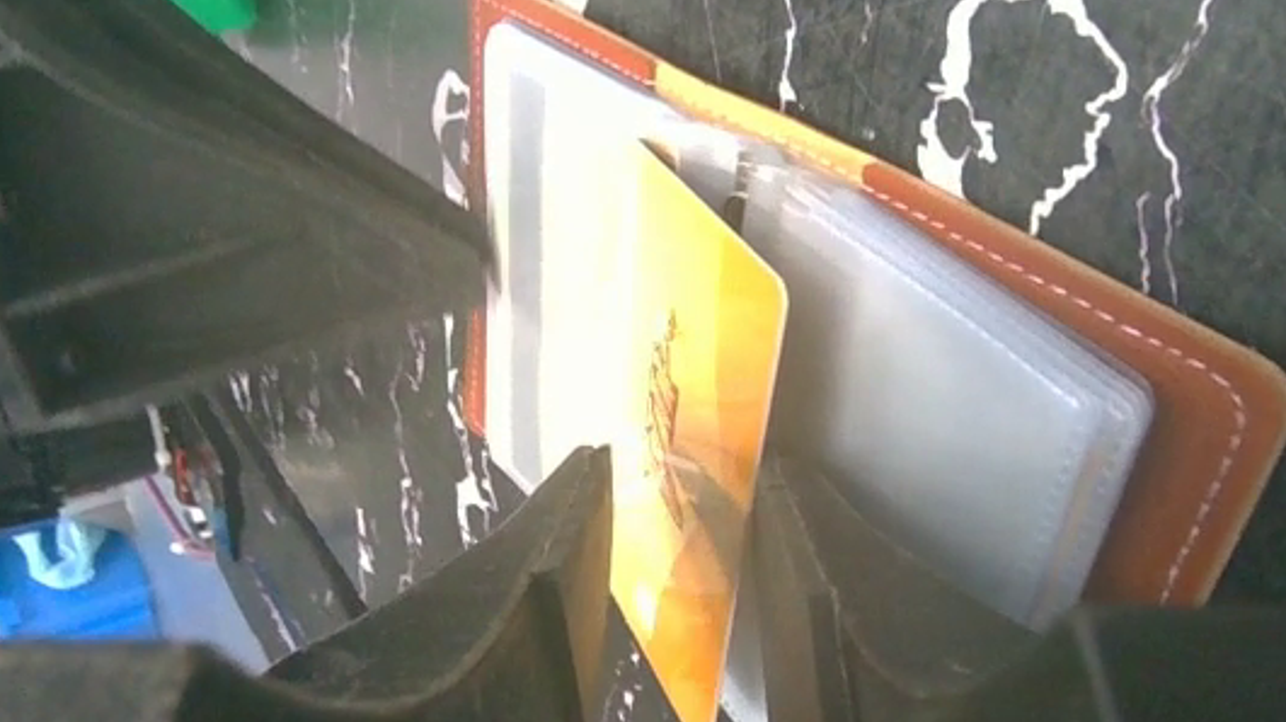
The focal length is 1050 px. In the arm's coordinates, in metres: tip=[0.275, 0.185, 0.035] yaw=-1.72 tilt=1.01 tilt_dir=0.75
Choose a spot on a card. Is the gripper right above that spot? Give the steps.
Card: pixel (698, 430)
Where the gripper would land: (684, 440)
Error right in the image ≈ 0.003 m
Error up in the image ≈ 0.002 m
Image right, in the arm's axes = (cos(yaw), sin(yaw)) = (cos(-1.72), sin(-1.72)) = (-0.149, -0.989)
Image up, in the arm's axes = (-sin(yaw), cos(yaw)) = (0.989, -0.149)
Move = error right × image right + error up × image up = 0.003 × (-0.149, -0.989) + 0.002 × (0.989, -0.149) = (0.002, -0.003) m
Target = tip + move = (0.275, 0.185) + (0.002, -0.003) = (0.277, 0.182) m
Length of the move = √(0.002² + (-0.003)²) = 0.004 m
Lined up (within 0.02 m)? 0.004 < 0.02, so yes
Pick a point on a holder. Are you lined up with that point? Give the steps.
Holder: pixel (1207, 442)
Where the gripper would land: (684, 440)
Error right in the image ≈ 0.067 m
Error up in the image ≈ 0.019 m
Image right, in the arm's axes = (cos(yaw), sin(yaw)) = (cos(-1.72), sin(-1.72)) = (-0.149, -0.989)
Image up, in the arm's axes = (-sin(yaw), cos(yaw)) = (0.989, -0.149)
Move = error right × image right + error up × image up = 0.067 × (-0.149, -0.989) + 0.019 × (0.989, -0.149) = (0.009, -0.069) m
Target = tip + move = (0.275, 0.185) + (0.009, -0.069) = (0.284, 0.116) m
Length of the move = √(0.009² + (-0.069)²) = 0.070 m
Lined up (within 0.02 m)? 0.070 ≥ 0.02, so no
